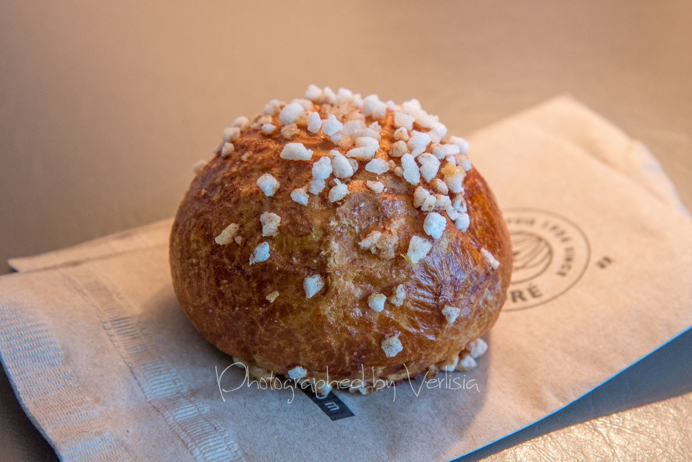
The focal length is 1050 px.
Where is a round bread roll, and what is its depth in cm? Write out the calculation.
Position in the image: (342, 243)
Edges: (176, 224), (511, 265)
Size in the image = √((511 - 176)² + (265 - 224)²) = 337 px
Physical size ≈ 9.3 cm
Depth = focal length × physical size / size in the image = 1050 × 9.3 / 337 = 29.0 cm
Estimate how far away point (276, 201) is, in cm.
28.5
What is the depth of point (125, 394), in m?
0.29
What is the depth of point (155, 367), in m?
0.30
